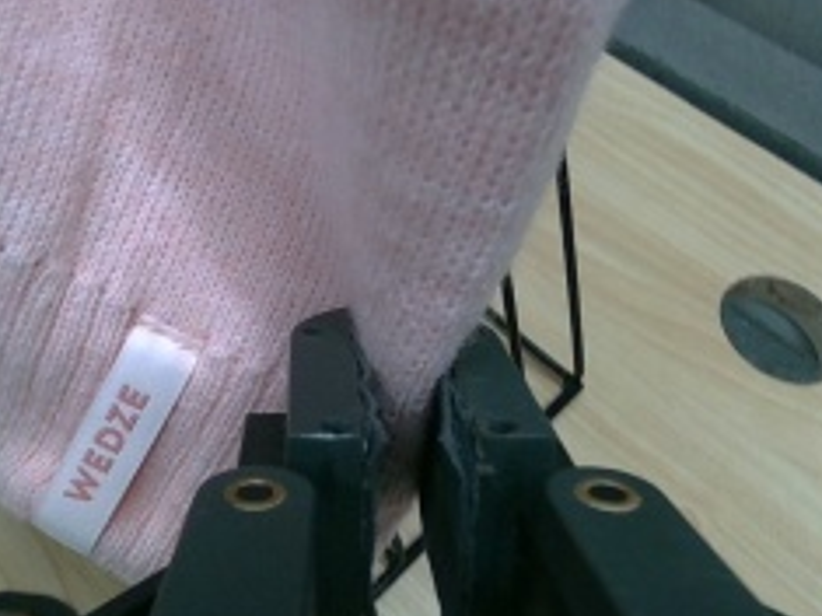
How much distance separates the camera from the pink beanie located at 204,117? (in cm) The camera is 10.8 centimeters from the pink beanie located at 204,117.
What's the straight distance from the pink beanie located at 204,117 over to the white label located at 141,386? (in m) It's about 0.048 meters.
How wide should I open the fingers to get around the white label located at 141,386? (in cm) That'd be about 1.3 centimeters.
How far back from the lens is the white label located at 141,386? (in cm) Somewhere near 13.0 centimeters.
